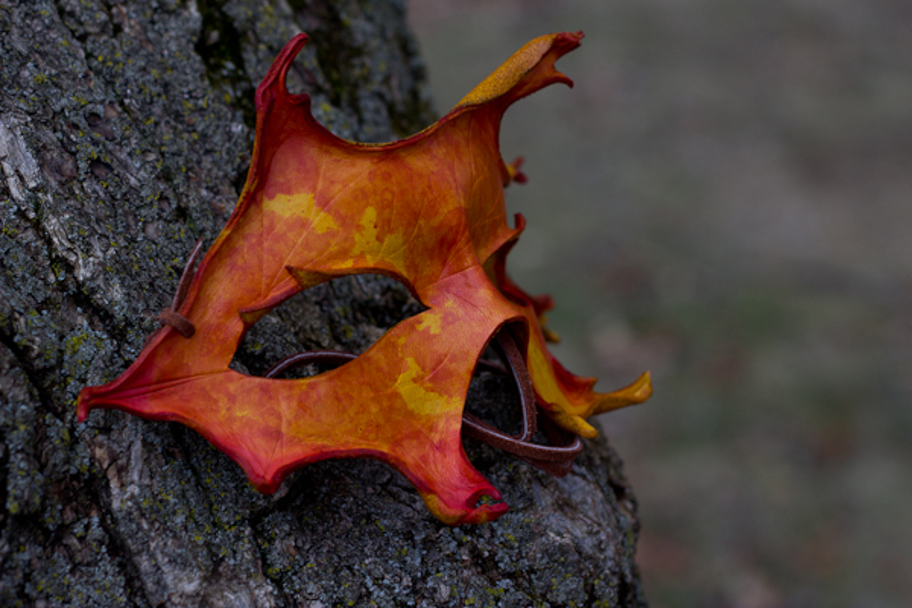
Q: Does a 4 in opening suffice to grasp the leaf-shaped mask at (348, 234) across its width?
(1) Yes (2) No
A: 2
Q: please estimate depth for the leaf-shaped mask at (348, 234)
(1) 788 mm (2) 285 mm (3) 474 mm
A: 2
